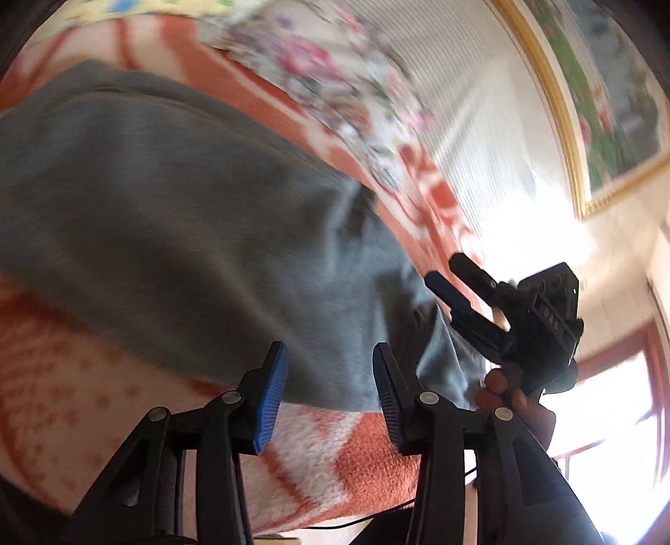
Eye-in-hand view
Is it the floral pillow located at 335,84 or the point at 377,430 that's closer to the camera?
The point at 377,430
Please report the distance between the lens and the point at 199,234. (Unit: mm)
143 millimetres
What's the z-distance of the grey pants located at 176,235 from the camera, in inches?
5.3 inches
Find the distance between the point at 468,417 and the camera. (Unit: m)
0.070 metres
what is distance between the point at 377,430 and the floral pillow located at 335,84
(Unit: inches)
18.5 inches
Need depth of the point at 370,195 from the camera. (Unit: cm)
30.4 centimetres
